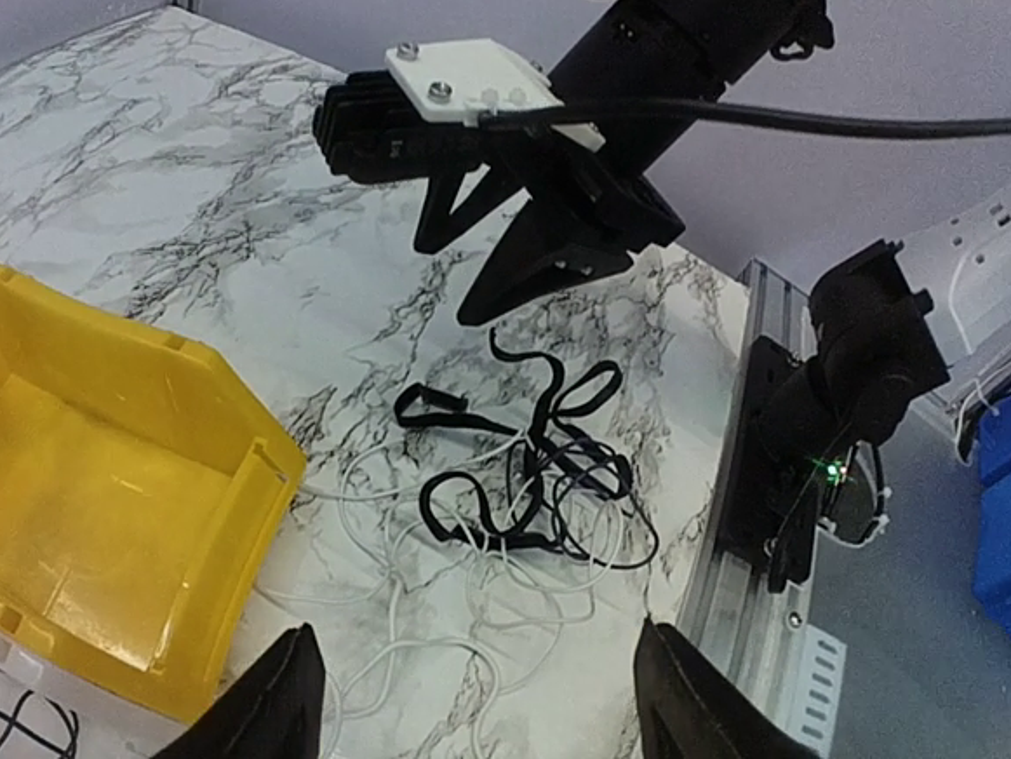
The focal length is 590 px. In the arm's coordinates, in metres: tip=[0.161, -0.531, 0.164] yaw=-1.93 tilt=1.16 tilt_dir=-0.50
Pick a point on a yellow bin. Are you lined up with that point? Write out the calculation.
Yellow bin: at (101, 481)
Where the gripper would land if lowered vertically: (370, 719)
Gap right in the picture ≈ -0.132 m
Gap up in the picture ≈ 0.084 m
Picture right, in the arm's axes = (cos(yaw), sin(yaw)) = (cos(-1.93), sin(-1.93)) = (-0.352, -0.936)
Picture up, in the arm's axes = (-sin(yaw), cos(yaw)) = (0.936, -0.352)
Move = gap right × picture right + gap up × picture up = -0.132 × (-0.352, -0.936) + 0.084 × (0.936, -0.352) = (0.125, 0.094) m
Goal = tip + move = (0.161, -0.531) + (0.125, 0.094) = (0.286, -0.437) m
Distance to move = √(0.125² + 0.094²) = 0.156 m
Lined up (within 0.02 m)? 0.156 ≥ 0.02, so no
